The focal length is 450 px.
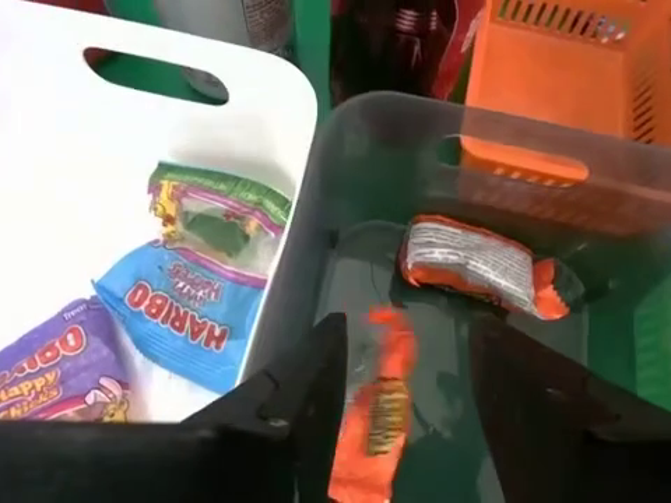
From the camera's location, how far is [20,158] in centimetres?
19.7

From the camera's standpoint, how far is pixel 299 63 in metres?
0.259

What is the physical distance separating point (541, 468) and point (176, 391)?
147 mm

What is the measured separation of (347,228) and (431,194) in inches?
1.71

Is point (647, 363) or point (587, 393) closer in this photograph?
point (587, 393)

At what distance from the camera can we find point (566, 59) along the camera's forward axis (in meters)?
0.264

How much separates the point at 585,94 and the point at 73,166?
0.273m

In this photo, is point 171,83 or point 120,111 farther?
point 171,83

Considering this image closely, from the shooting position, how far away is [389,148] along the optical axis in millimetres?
168

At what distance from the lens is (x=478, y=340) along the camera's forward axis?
93 mm

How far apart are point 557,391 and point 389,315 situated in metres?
0.141

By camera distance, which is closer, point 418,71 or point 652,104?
point 418,71

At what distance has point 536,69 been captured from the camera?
260 mm

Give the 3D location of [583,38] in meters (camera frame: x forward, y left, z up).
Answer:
(0.265, -0.149, 0.128)

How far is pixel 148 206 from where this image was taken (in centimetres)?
20.7

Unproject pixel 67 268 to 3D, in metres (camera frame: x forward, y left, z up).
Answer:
(0.201, 0.117, -0.008)

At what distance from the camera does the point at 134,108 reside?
7.49 inches

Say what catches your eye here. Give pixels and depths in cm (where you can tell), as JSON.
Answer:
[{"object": "white bin", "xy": [25, 210], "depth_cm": 20.5}, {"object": "orange wrapped bar", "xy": [379, 411], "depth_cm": 17.3}, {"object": "clear grey bin", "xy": [523, 322]}]
